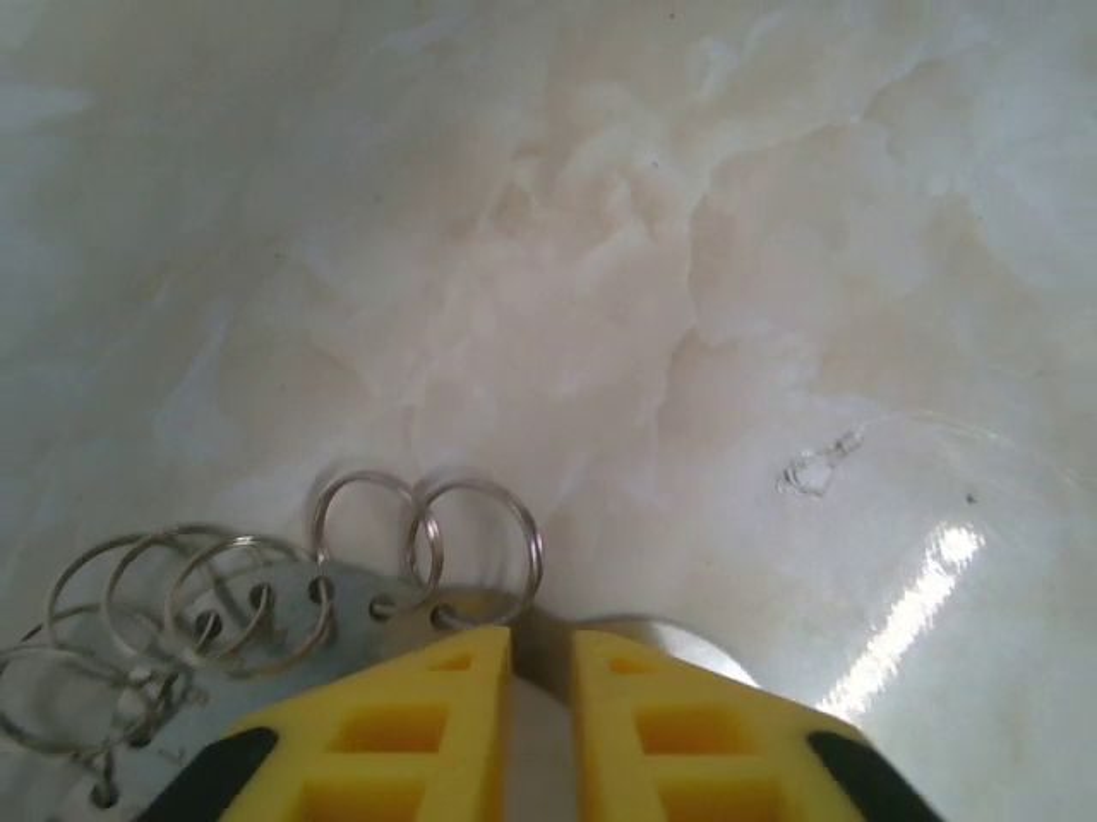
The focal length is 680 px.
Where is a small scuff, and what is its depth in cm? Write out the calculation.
Position in the image: (809, 475)
Opposite edges: (794, 491), (857, 428)
Apparent size = √((857 - 794)² + (491 - 428)²) = 89 px
True size ≈ 1.5 cm
Depth = focal length · true size / apparent size = 680 · 1.5 / 89 = 11.5 cm
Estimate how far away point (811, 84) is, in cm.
12.2
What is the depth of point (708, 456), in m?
0.11
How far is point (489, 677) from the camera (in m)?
0.08
